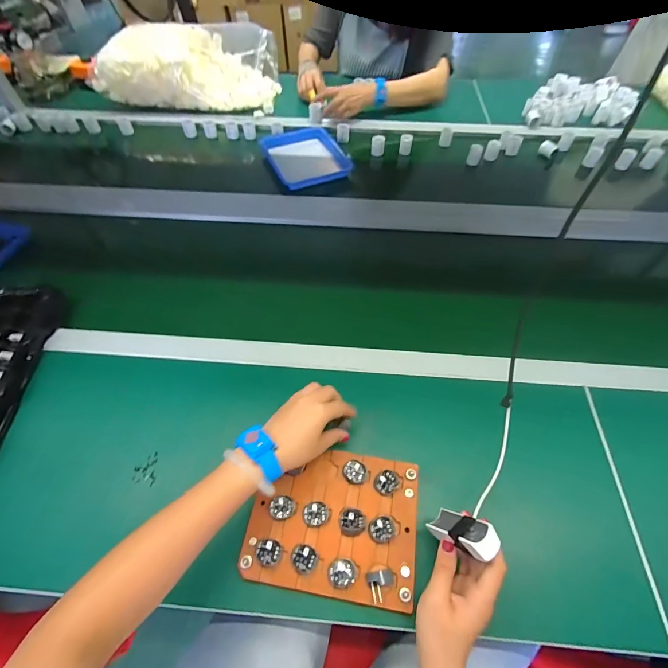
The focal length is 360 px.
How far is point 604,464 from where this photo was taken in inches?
18.19

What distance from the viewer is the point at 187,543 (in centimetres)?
31.5

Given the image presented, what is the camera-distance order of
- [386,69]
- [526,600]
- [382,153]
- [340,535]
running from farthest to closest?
[386,69] > [382,153] > [526,600] > [340,535]

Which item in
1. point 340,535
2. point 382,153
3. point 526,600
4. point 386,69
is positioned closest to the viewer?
point 340,535

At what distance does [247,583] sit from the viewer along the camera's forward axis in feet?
1.255

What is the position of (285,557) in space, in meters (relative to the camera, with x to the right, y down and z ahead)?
(-0.053, 0.247, 0.396)

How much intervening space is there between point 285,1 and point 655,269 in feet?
8.040

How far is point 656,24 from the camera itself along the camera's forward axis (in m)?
1.176

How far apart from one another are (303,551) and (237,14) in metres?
2.763

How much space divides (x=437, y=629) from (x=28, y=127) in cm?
133.6

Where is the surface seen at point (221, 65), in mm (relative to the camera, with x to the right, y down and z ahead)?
(-320, -763, 1020)

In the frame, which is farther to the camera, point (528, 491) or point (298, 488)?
point (528, 491)

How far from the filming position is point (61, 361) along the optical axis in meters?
0.543

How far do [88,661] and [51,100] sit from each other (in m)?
1.338

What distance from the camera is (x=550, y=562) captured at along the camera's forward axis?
471mm

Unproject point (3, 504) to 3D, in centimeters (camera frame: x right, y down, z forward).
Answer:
(-42.2, 21.9, 45.8)

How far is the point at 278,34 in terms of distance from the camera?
2.236 meters

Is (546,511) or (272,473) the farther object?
(546,511)

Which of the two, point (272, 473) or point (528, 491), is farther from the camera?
point (528, 491)

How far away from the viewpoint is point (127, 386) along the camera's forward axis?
0.627 m

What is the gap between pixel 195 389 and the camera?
0.725 meters

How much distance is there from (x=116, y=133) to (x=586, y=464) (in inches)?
48.79

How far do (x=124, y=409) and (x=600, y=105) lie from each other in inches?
51.76
